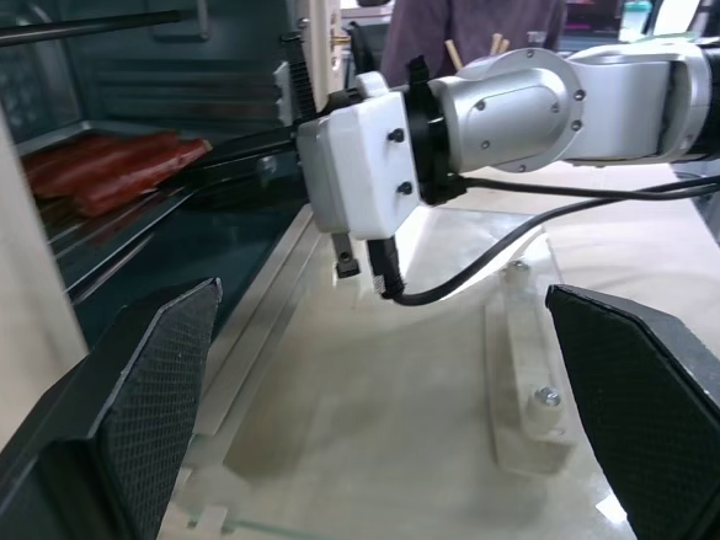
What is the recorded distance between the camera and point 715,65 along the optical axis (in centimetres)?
22.5

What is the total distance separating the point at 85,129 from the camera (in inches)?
16.82

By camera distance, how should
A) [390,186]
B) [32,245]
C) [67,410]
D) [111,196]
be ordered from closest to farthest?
[67,410] < [32,245] < [390,186] < [111,196]

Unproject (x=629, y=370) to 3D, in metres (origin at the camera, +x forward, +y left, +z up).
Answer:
(0.075, -0.042, -0.016)

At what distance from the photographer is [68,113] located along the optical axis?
0.416 meters

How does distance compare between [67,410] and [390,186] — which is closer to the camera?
[67,410]

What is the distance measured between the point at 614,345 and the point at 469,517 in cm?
17.0

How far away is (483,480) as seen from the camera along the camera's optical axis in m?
0.234

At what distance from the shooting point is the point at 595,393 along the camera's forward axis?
83mm

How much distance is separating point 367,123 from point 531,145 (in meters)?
0.094

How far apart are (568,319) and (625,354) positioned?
0.054 ft

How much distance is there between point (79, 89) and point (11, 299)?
0.378m

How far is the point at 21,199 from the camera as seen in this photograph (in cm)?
10.9

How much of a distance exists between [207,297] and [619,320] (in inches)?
2.86

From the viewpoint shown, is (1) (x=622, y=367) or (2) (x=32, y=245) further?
(2) (x=32, y=245)

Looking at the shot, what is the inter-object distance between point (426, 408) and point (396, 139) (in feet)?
0.491

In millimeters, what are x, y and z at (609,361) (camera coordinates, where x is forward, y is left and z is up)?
(80, -41, -15)

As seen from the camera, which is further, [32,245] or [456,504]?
[456,504]

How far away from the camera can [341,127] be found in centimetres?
17.7

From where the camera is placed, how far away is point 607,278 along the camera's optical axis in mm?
366

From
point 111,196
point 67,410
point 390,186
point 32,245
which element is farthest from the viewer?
point 111,196

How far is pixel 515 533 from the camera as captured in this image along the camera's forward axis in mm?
212

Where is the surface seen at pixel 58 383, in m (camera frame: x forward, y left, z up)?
(0.068, 0.043, -0.016)
